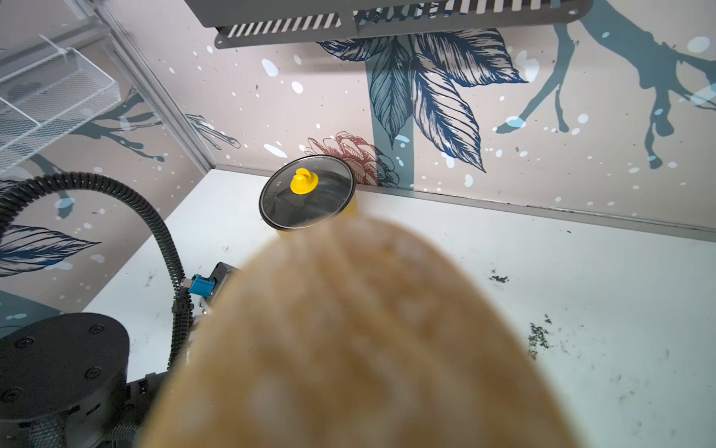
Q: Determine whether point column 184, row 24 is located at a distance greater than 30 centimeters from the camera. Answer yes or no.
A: yes
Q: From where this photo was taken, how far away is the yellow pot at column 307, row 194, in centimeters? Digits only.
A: 42.3
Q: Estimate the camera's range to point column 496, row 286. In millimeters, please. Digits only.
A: 412
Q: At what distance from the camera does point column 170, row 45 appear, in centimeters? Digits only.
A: 53.4
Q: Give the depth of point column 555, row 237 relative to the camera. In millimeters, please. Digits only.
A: 444
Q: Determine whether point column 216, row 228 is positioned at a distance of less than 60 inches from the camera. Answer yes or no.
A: yes
